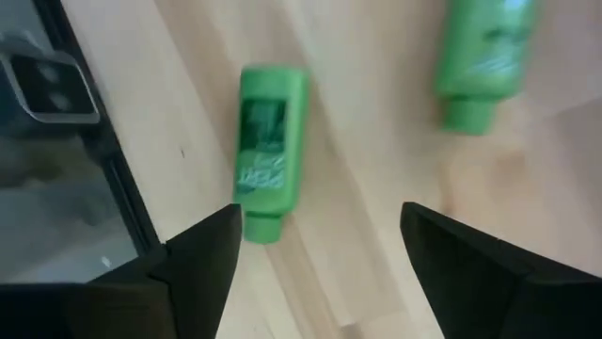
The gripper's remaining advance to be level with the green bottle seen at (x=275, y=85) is 7.5 cm.
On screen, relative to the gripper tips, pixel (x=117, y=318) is lower.
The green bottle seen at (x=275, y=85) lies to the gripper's left.
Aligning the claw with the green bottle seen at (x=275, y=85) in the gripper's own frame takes 2.4 cm to the left and 4.0 cm up.
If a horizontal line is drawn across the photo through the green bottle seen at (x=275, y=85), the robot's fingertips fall below it.
